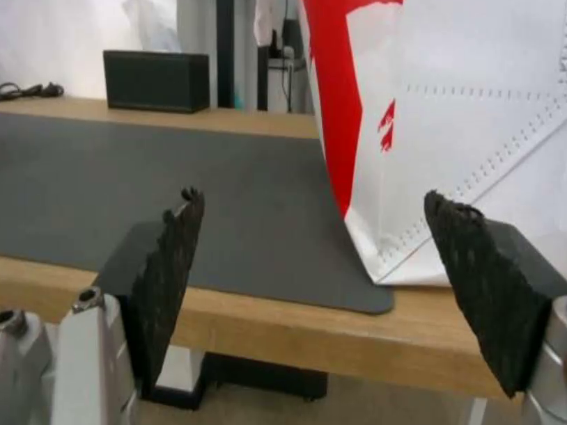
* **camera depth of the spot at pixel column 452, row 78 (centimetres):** 20
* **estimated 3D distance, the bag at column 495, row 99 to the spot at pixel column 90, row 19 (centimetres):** 96
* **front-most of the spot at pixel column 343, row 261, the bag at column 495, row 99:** bag at column 495, row 99
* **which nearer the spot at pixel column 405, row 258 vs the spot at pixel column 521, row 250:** spot at pixel column 521, row 250
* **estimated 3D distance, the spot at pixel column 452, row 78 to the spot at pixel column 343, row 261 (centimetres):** 12
